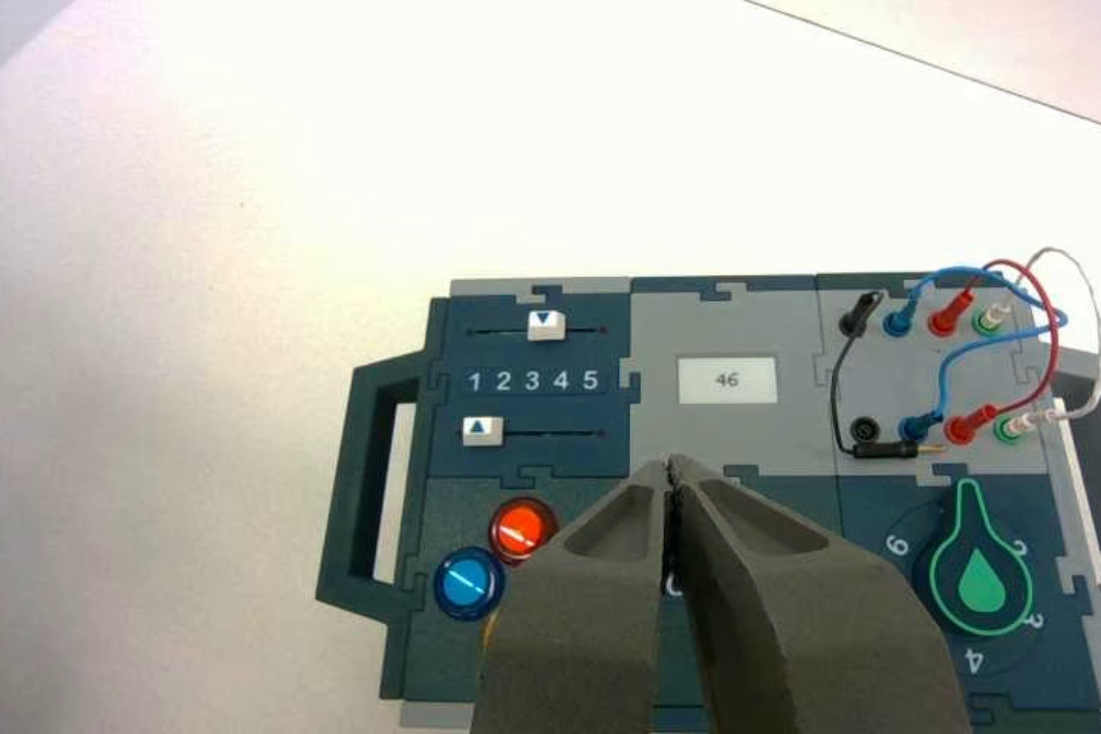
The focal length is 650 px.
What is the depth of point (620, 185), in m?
0.479
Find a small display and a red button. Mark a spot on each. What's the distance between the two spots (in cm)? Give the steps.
Small display: pixel (728, 381), depth ≈ 33.0 cm
Red button: pixel (523, 528), depth ≈ 29.9 cm
Difference in the image plane ≈ 11.9 cm
Depth difference = 33.0 − 29.9 = 3.1 cm
Straight-line distance = √(difference in the image plane² + depth difference²) = √(11.9² + 3.1²) = 12.3 cm
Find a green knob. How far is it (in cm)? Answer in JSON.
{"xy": [982, 574], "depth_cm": 27.0}
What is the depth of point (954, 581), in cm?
27.0
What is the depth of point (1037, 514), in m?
0.297
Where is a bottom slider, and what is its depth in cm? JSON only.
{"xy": [480, 433], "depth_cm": 31.2}
